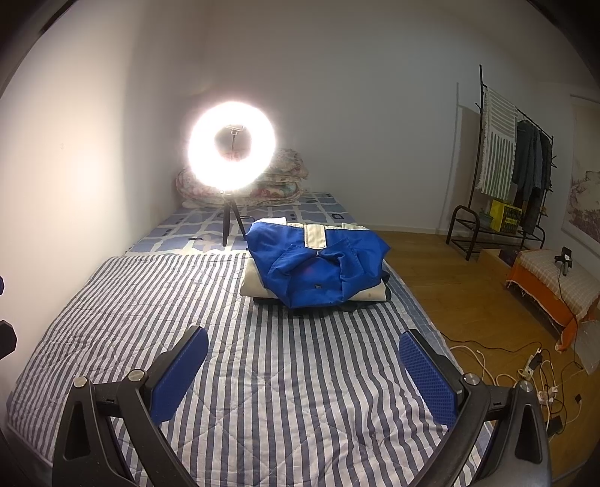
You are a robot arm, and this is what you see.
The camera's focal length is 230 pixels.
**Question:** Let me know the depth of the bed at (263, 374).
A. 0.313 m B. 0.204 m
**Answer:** A. 0.313 m

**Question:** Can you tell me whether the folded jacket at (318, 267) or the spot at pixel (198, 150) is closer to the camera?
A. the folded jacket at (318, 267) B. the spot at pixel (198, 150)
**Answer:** A. the folded jacket at (318, 267)

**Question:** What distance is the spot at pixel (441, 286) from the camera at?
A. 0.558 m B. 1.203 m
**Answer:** B. 1.203 m

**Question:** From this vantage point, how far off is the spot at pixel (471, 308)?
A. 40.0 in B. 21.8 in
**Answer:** A. 40.0 in

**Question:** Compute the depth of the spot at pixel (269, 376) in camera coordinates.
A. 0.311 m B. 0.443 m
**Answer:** A. 0.311 m

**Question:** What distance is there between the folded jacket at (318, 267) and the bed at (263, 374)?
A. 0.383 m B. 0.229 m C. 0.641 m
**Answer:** B. 0.229 m

